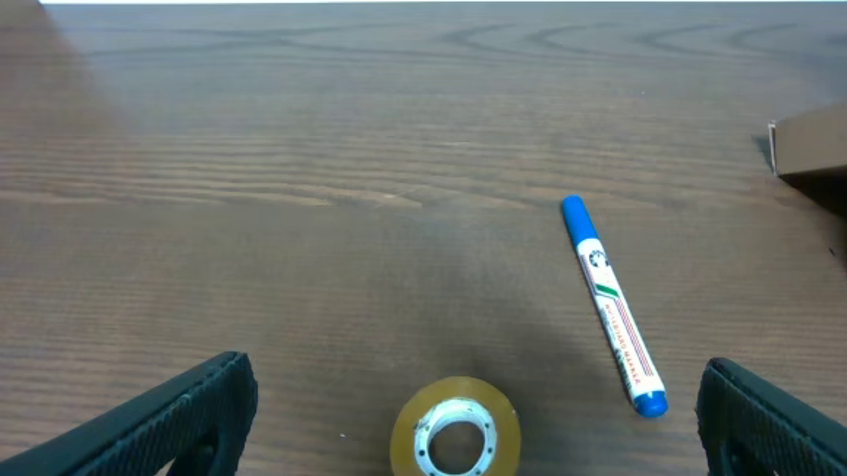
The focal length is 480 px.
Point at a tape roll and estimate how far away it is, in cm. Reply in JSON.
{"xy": [460, 400], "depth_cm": 21.5}
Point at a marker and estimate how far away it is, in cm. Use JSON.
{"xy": [633, 358], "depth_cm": 23.1}
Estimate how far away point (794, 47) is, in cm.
47.0
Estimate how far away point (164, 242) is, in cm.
30.8
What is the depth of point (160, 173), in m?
0.356
